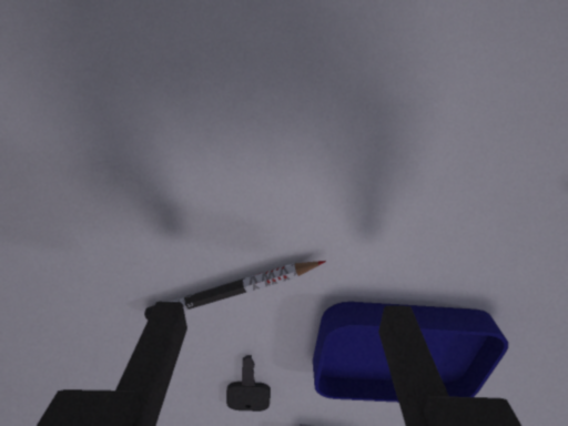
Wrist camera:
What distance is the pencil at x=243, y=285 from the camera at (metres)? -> 0.153 m from the camera.
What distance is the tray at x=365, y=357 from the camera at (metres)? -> 0.186 m from the camera.
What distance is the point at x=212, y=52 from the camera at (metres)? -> 0.108 m from the camera.
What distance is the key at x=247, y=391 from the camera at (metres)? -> 0.203 m from the camera.
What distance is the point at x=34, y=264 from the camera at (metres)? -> 0.155 m from the camera.
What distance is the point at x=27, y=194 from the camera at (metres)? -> 0.135 m from the camera.
